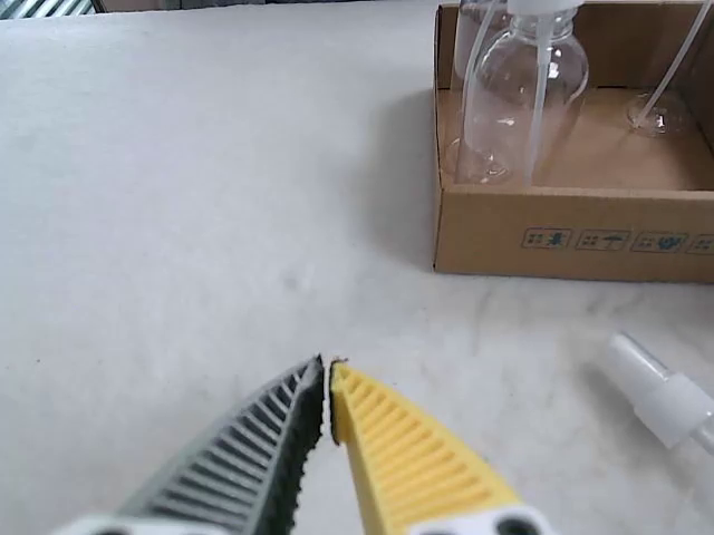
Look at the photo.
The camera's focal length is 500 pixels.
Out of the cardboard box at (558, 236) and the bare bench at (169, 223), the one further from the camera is the bare bench.
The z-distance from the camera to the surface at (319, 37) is 35.7 cm.
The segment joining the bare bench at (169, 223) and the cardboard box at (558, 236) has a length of 18.6 cm.
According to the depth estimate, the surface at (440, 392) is 19.8 cm from the camera.
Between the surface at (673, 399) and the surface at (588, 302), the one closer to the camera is the surface at (673, 399).
